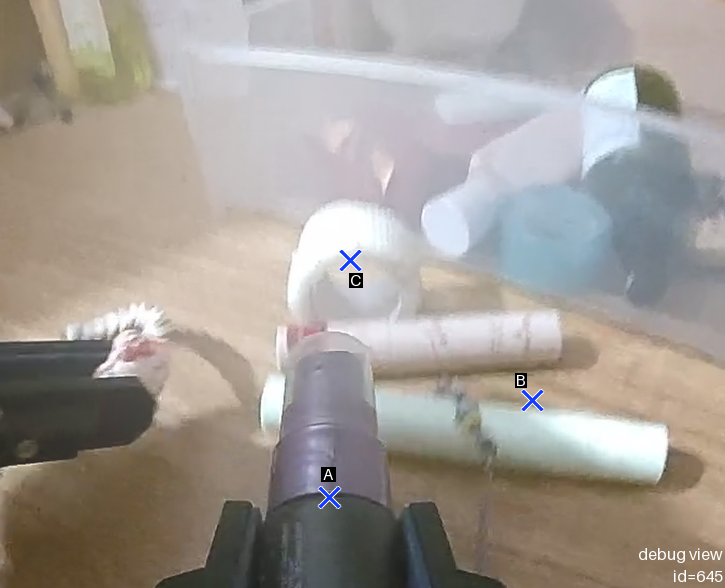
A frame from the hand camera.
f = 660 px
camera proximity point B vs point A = point A
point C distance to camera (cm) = 19
